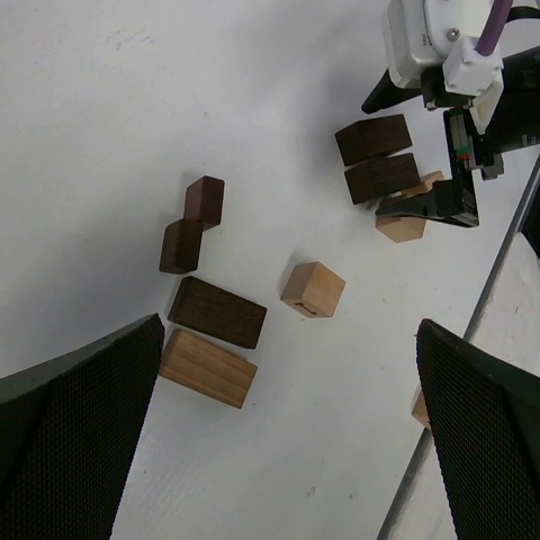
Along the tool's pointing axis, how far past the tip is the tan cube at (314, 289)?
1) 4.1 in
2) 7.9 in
1)

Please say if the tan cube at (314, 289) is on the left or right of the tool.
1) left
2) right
2)

